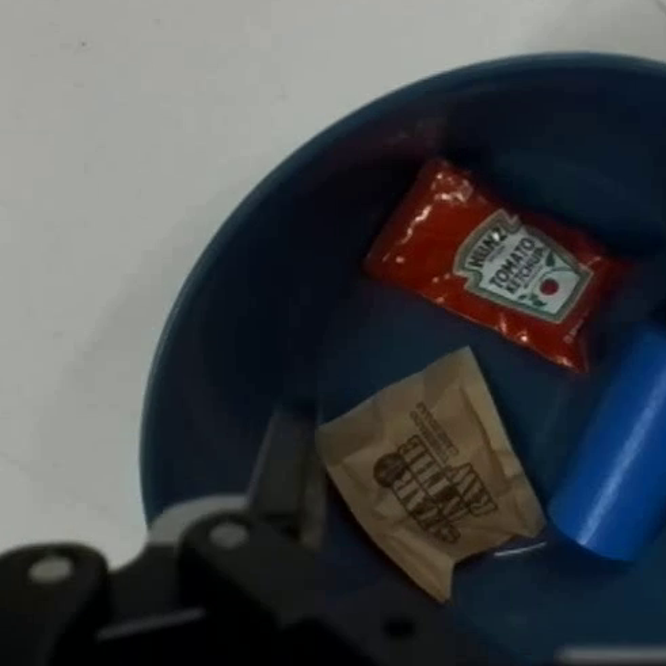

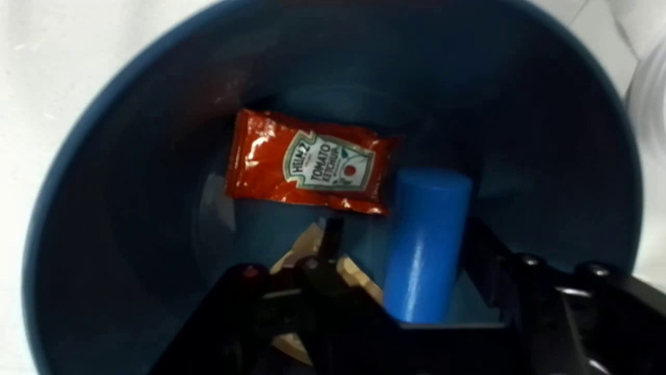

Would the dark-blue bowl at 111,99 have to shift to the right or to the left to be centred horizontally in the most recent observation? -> right
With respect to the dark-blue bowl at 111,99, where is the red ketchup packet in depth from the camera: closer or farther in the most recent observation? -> farther
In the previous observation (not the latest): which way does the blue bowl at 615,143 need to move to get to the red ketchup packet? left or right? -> left
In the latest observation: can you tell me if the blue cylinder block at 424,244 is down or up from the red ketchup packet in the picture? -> down
